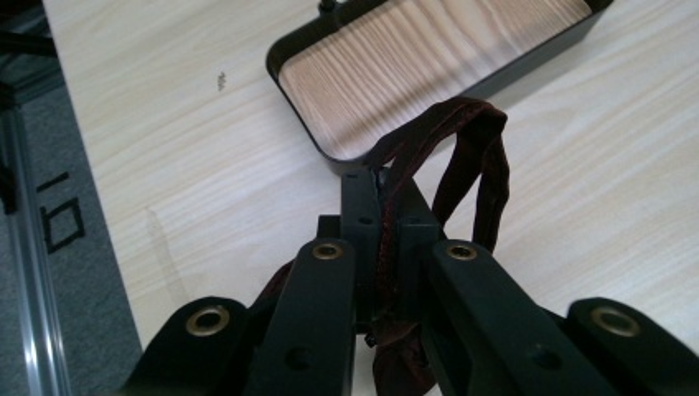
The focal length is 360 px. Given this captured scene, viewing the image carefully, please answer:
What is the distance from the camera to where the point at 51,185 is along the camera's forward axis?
1.018 metres

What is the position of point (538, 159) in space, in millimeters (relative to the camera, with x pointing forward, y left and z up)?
(215, -114, 24)

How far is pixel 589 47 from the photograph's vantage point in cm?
23.0

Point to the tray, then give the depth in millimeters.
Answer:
(300,50), 242 millimeters

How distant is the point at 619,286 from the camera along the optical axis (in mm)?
190

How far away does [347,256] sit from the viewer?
0.247 feet

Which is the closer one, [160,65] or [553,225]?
[553,225]

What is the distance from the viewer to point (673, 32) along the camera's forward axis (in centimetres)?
22.6

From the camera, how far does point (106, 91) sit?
274 mm

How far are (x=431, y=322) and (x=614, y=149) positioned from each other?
19.9 centimetres

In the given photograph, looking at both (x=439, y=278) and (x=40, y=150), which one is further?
(x=40, y=150)

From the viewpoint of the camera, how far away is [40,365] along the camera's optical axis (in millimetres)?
870

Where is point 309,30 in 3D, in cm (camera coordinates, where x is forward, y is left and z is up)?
(23.2, 2.6, 10.9)

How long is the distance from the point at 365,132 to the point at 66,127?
1.217m

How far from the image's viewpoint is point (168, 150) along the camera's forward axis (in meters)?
0.250

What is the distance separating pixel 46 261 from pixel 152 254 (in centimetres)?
100.2

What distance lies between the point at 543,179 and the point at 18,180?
135.4 cm

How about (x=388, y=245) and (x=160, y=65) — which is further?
(x=160, y=65)
